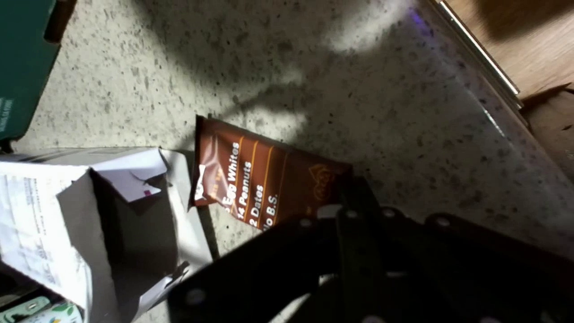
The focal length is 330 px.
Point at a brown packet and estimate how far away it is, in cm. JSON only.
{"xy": [270, 181], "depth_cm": 18.1}
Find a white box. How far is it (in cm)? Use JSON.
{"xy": [48, 207], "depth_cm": 26.6}
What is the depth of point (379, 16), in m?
0.154
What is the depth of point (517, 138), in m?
0.139
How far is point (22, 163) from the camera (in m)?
0.283
